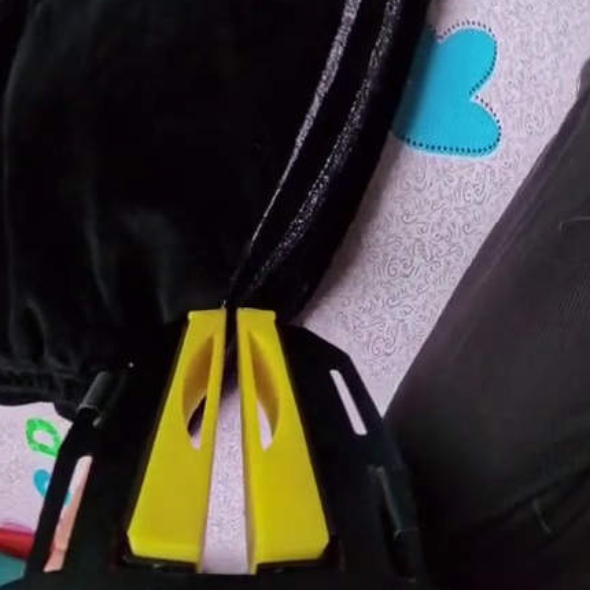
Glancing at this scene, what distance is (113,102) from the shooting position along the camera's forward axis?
22.3 cm

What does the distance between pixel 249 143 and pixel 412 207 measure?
0.12 meters

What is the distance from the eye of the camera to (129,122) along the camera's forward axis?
227 millimetres

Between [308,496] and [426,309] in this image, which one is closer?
[308,496]

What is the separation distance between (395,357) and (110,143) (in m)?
0.26

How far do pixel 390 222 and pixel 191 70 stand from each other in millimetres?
166

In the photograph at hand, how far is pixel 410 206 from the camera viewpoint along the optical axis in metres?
0.26

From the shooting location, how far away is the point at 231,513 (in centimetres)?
33.3

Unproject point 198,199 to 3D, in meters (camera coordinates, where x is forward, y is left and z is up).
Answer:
(0.237, 0.060, 0.062)

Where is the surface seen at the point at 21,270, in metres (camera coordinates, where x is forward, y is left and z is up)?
(0.226, 0.190, 0.020)

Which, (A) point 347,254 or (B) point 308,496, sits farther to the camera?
(A) point 347,254

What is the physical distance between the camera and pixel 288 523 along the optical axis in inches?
2.54

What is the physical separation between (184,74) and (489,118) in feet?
0.69

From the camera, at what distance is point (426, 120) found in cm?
24.8

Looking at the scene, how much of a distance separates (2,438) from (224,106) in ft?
1.33

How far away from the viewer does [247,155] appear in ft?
0.77

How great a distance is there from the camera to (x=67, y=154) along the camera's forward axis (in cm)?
22.5

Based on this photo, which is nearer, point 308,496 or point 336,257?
point 308,496

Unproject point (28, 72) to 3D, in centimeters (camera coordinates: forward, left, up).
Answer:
(21.0, 18.4, 16.8)

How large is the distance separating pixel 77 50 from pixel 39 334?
0.21m

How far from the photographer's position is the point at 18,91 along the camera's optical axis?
0.21 meters
